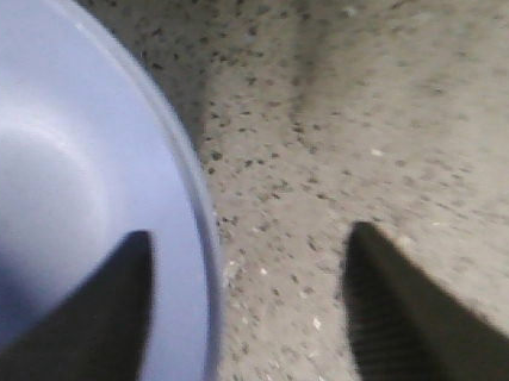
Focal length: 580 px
Compared with the fingertips, the periwinkle bowl at (0, 172) sits off to the side by 0.074 meters left.
Moving straight along its axis, the tool tip reaches the level of the periwinkle bowl at (0, 172) after 0.057 meters.
